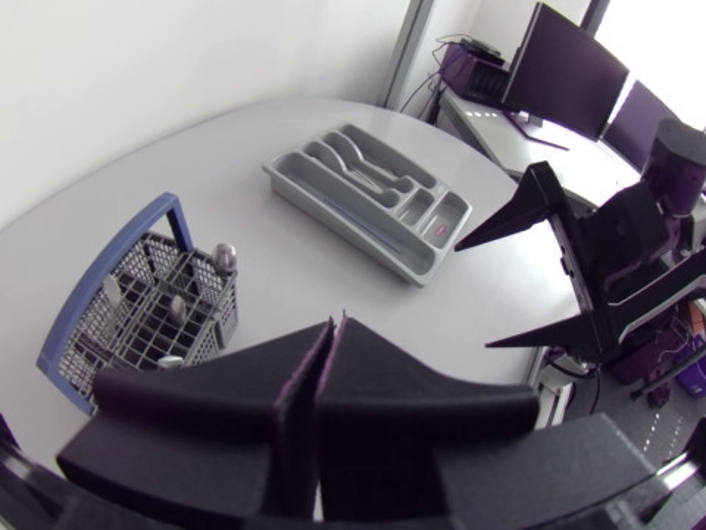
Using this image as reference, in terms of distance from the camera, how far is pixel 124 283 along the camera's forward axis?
31.4 cm

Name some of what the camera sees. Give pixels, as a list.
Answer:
- grey drawer organizer (372,199)

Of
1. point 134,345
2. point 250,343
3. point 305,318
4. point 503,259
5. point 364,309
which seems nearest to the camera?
point 134,345

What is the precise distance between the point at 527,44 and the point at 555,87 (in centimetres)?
24.6

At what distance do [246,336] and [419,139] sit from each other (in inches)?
29.00

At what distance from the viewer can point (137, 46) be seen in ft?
1.451

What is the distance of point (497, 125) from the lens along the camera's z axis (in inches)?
46.07

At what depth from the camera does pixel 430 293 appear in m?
0.560

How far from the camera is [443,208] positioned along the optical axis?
0.705 meters

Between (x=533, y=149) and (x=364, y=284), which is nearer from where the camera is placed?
(x=364, y=284)

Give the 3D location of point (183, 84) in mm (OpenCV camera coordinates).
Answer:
(-388, -402, 604)

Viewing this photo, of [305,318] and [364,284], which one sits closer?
[305,318]

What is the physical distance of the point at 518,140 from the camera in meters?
1.133

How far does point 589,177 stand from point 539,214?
1.332m

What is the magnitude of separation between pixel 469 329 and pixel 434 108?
4.066ft

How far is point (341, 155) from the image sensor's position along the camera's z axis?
717 millimetres

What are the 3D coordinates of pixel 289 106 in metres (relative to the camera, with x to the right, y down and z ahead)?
(-0.179, -0.439, 0.844)

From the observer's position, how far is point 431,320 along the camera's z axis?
527 millimetres
